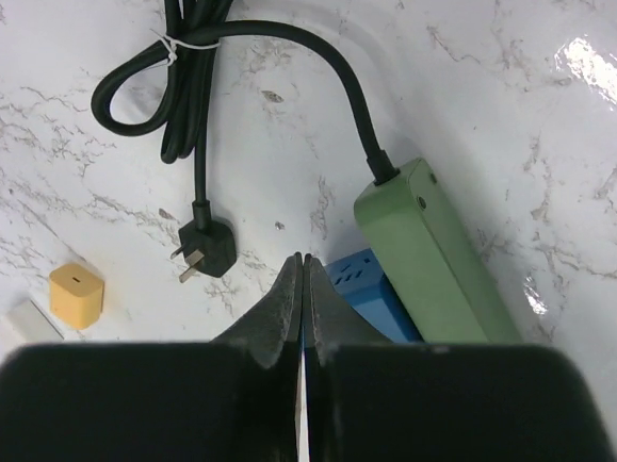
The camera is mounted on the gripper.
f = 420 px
What would you say the width of the yellow socket cube is? Use m. 0.043 metres
Which one is closer up, the green power strip or the yellow socket cube? the green power strip
I want to know how far the green power strip seen at <416, 235> is from the black plug seen at <208, 241>. Use m. 0.147 metres
